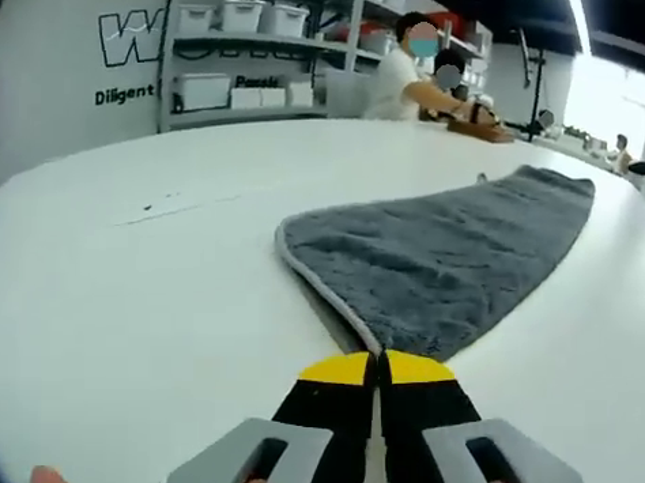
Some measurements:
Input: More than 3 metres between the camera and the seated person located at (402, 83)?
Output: nope
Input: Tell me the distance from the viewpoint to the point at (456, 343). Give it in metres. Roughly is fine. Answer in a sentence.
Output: The estimated depth of the point at (456, 343) from the camera is 0.13 metres.
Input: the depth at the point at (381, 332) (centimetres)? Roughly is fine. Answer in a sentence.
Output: In this image, the depth of the point at (381, 332) is roughly 14 centimetres.
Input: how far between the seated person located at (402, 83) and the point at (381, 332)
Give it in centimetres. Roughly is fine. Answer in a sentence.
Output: Between the seated person located at (402, 83) and the point at (381, 332), the distance is 147 centimetres.
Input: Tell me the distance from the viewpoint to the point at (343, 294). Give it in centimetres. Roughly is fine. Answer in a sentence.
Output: In camera coordinates, the point at (343, 294) has a depth of 16 centimetres.
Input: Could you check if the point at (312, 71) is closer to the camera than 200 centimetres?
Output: nope
